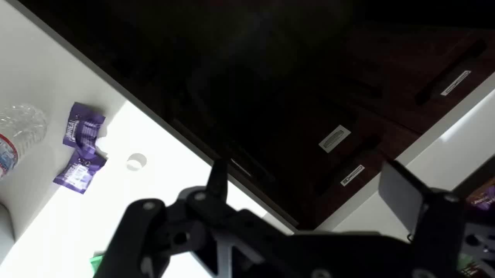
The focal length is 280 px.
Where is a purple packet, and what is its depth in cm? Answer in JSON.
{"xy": [86, 162], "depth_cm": 44.8}
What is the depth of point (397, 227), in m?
0.78
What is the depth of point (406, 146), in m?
0.73
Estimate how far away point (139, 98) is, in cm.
50.8
